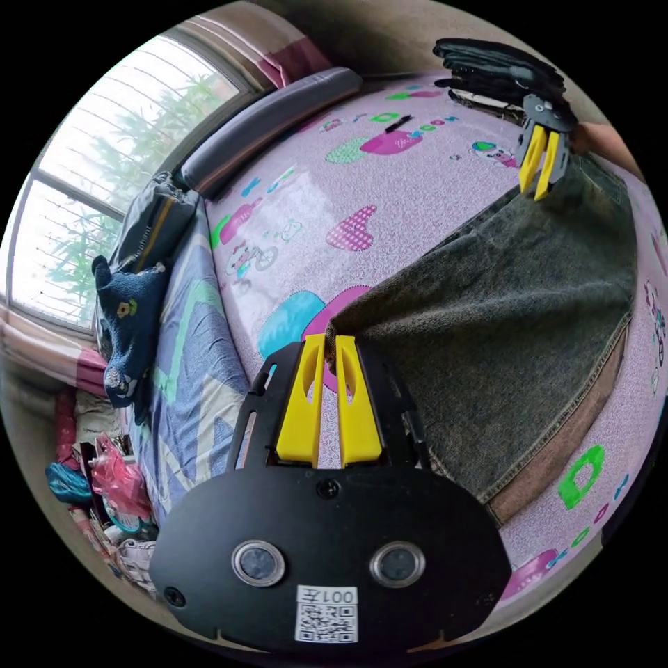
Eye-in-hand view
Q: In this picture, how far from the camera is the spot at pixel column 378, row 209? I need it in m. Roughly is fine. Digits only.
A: 0.30
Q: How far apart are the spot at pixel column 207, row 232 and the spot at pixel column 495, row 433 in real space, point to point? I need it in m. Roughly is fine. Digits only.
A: 0.92
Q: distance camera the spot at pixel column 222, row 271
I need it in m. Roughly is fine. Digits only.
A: 0.47
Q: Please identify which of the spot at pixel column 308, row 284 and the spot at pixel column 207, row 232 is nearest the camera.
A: spot at pixel column 308, row 284
